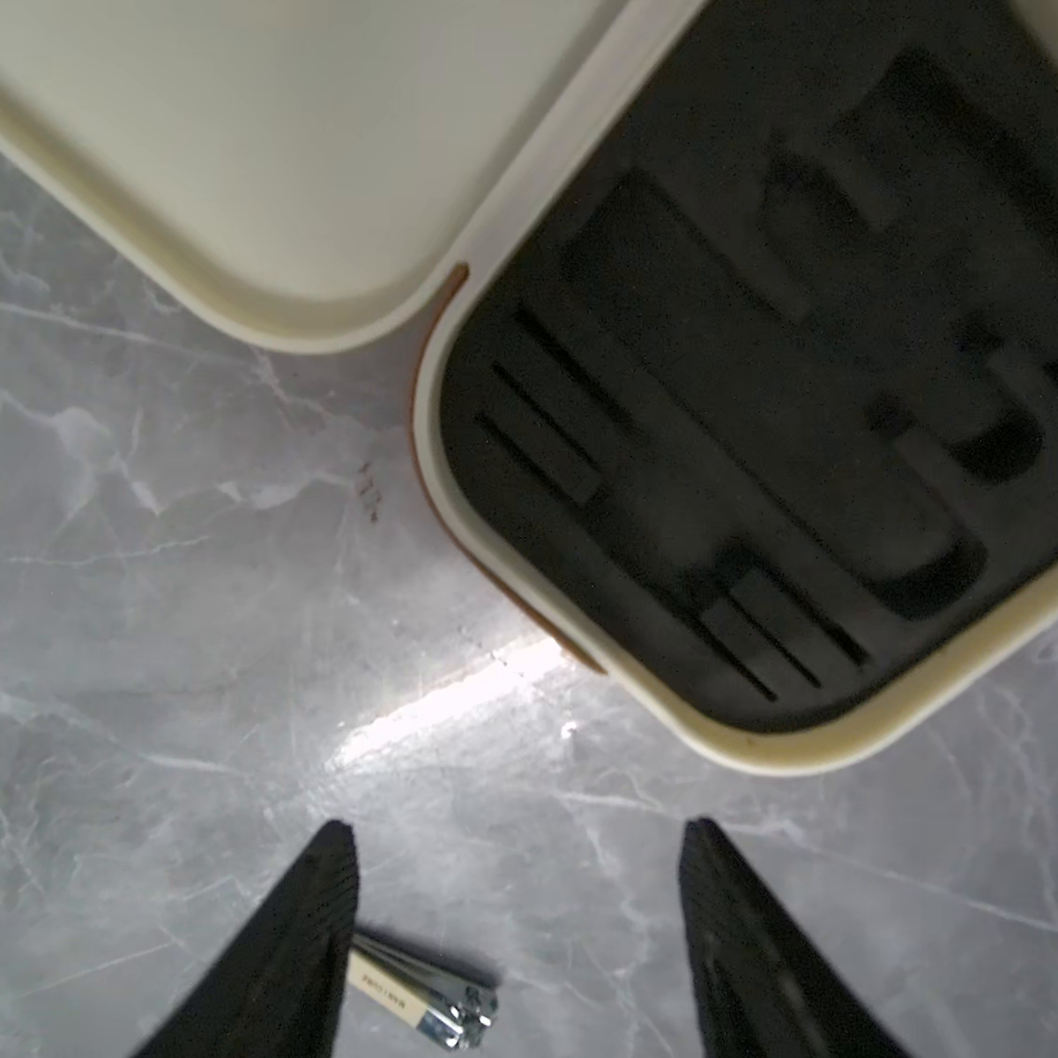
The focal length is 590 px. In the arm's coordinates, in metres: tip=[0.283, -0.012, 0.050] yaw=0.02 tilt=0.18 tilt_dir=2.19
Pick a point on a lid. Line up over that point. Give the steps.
Lid: at (283, 148)
Where the gripper would land: (510, 689)
Offset right in the image ≈ -0.039 m
Offset up in the image ≈ 0.102 m
Image right, in the arm's axes = (cos(yaw), sin(yaw)) = (cos(0.02), sin(0.02)) = (1.000, 0.020)
Image up, in the arm's axes = (-sin(yaw), cos(yaw)) = (-0.020, 1.000)
Move = offset right × image right + offset up × image up = -0.039 × (1.000, 0.020) + 0.102 × (-0.020, 1.000) = (-0.041, 0.101) m
New position = tip + move = (0.283, -0.012) + (-0.041, 0.101) = (0.242, 0.089) m
Distance to move = √((-0.041)² + 0.101²) = 0.109 m
Already lined up (within 0.02 m)? 0.109 ≥ 0.02, so no
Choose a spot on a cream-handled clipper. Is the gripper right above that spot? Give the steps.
Cream-handled clipper: at (435, 1001)
Where the gripper would land: (510, 689)
Offset right in the image ≈ -0.019 m
Offset up in the image ≈ -0.097 m
Image right, in the arm's axes = (cos(yaw), sin(yaw)) = (cos(0.02), sin(0.02)) = (1.000, 0.020)
Image up, in the arm's axes = (-sin(yaw), cos(yaw)) = (-0.020, 1.000)
Move = offset right × image right + offset up × image up = -0.019 × (1.000, 0.020) + (-0.097) × (-0.020, 1.000) = (-0.017, -0.097) m
New position = tip + move = (0.283, -0.012) + (-0.017, -0.097) = (0.266, -0.109) m
Distance to move = √((-0.017)² + (-0.097)²) = 0.098 m
Lined up (within 0.02 m)? 0.098 ≥ 0.02, so no
